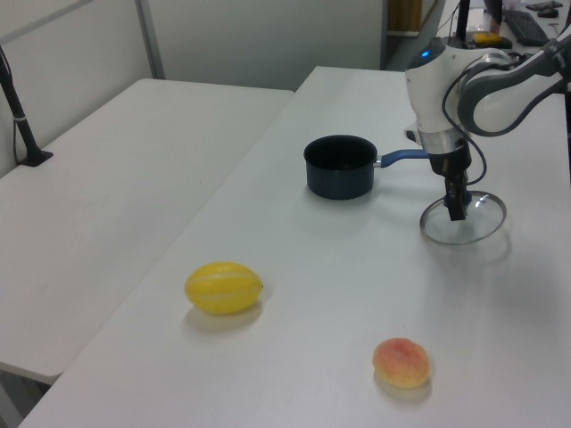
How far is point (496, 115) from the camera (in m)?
0.833
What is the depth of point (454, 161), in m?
1.003
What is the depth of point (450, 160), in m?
1.003
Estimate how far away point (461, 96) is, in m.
0.870
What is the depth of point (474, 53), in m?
0.913
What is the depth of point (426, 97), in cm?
93.0
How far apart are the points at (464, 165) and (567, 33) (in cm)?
29.3
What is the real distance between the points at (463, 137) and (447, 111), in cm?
6.6
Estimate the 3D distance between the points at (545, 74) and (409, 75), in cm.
21.5
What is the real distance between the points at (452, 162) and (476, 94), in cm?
19.1
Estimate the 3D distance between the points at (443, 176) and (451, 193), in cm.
3.5
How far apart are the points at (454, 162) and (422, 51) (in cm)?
21.1
